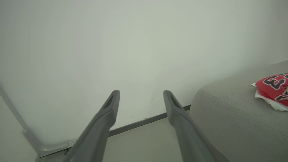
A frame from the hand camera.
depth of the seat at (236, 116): 39.8 centimetres
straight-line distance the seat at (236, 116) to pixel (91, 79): 69.3 centimetres
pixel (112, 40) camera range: 57.4 centimetres
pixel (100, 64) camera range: 60.2 centimetres
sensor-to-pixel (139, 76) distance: 69.8 centimetres
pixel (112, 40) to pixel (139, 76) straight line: 25.9 centimetres
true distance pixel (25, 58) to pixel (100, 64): 34.0 centimetres
